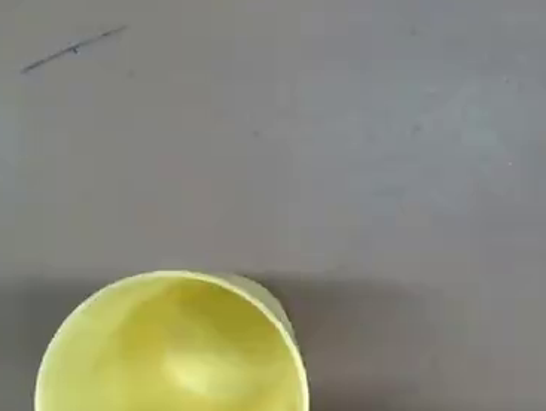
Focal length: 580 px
Could you estimate how far point (45, 20) is from the camera? No need to be exact. -> 252 millimeters
Please determine how far apart point (116, 267) and point (542, 171) are. No need to be exact. -> 182 millimeters
What is the distance between the camera and point (512, 23)? No need to be exact. -> 233 millimeters
Where along the depth axis is point (238, 134), counting from the camera? No need to be exact. -> 244 millimeters
